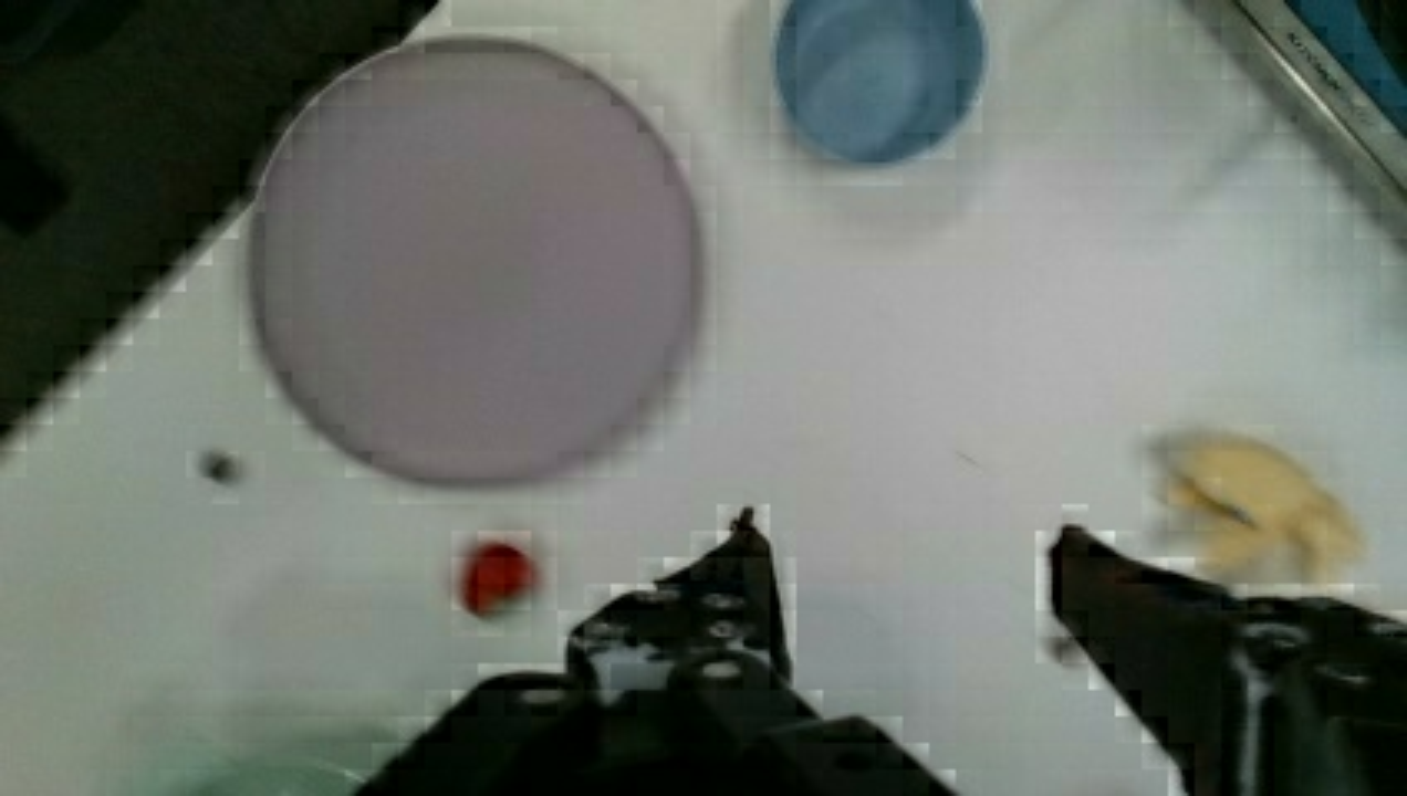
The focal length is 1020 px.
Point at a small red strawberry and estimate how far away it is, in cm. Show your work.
Position in the image: (496, 578)
Edges: (462, 578), (535, 578)
Size in the image = 535 - 462 = 73 px
Real size ≈ 3.8 cm
Depth = focal length * real size / size in the image = 1020 * 3.8 / 73 = 53.1 cm
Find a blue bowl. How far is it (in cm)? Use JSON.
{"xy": [881, 77], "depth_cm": 53.7}
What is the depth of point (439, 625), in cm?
53.4
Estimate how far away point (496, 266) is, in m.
0.521
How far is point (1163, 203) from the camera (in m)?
0.545
